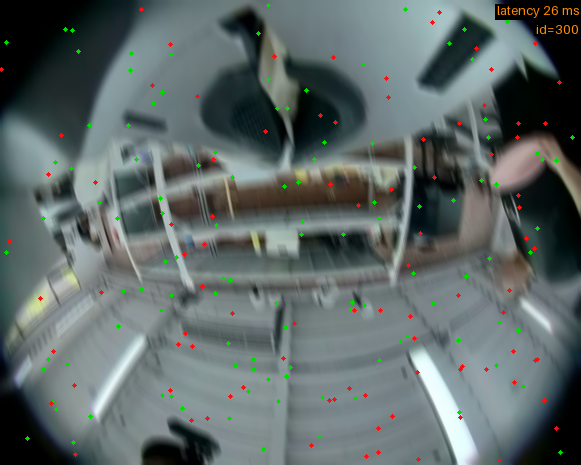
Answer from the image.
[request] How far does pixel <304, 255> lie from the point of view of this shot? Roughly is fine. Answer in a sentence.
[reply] Measured from the camera, pixel <304, 255> is 1.4 m away.
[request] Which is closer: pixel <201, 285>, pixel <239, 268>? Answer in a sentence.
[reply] Comparing pixel <201, 285> and pixel <239, 268>, the smaller distance from the camera belongs to pixel <239, 268>.
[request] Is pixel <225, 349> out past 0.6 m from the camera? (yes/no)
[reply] yes
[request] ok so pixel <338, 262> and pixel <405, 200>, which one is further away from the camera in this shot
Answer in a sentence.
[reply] In terms of distance to the camera, between pixel <338, 262> and pixel <405, 200> the larger belongs to pixel <338, 262>.
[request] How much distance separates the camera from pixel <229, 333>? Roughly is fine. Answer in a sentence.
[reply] The range from the camera to pixel <229, 333> is 1.3 m.
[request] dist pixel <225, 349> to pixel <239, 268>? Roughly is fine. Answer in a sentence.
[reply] Measured in 3D, the distance from pixel <225, 349> to pixel <239, 268> is 1.1 m.
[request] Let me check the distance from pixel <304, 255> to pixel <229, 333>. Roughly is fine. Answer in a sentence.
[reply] A straight line from pixel <304, 255> to pixel <229, 333> would be 1.2 m long.
